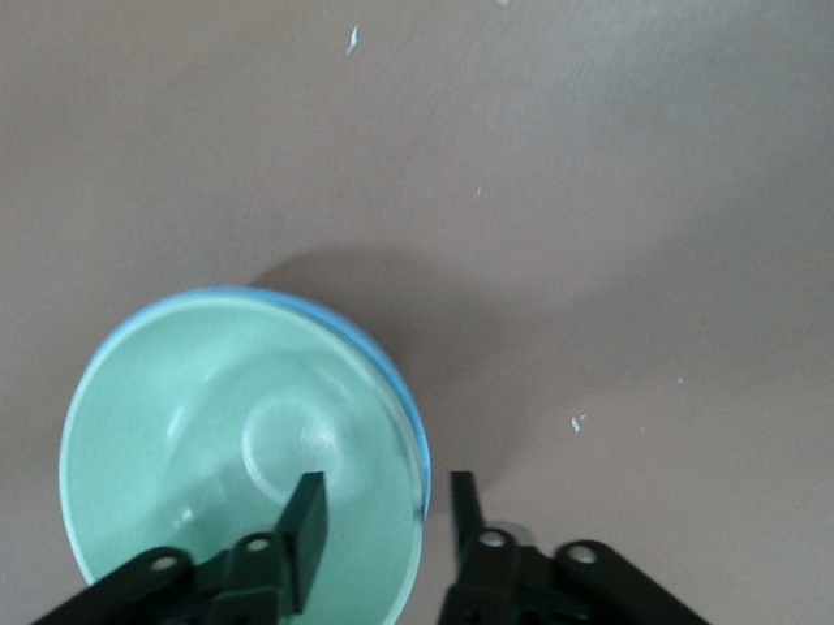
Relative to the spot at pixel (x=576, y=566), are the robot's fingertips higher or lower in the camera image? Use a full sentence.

In the camera image, the robot's fingertips appear higher than the spot at pixel (x=576, y=566).

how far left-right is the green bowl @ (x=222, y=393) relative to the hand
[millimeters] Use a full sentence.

The lateral move that lines the hand up with the green bowl @ (x=222, y=393) is 69 mm to the left.

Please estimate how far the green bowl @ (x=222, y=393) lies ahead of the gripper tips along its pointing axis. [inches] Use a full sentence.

The approach-axis offset between the TCP and the green bowl @ (x=222, y=393) is 1.7 in.

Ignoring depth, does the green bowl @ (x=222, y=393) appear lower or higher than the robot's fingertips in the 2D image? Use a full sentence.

The green bowl @ (x=222, y=393) is higher in the 2D image.

